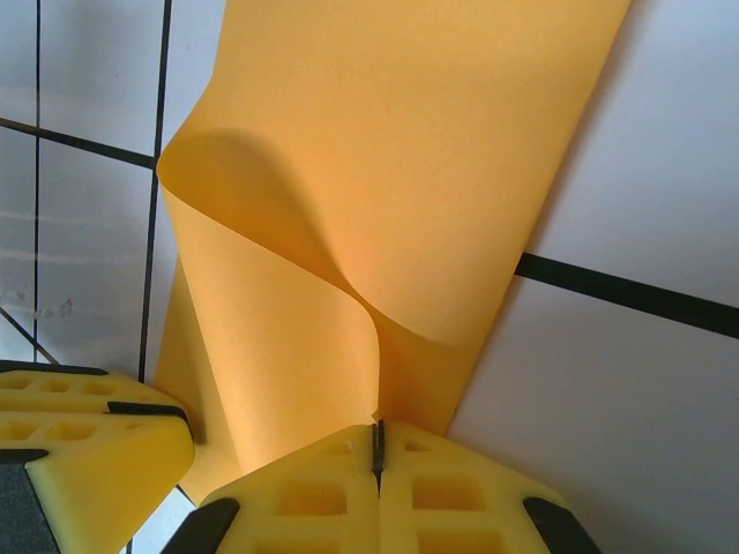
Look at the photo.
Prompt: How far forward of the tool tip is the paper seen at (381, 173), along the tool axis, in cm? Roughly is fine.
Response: 2

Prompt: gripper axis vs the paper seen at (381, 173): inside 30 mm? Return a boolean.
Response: False

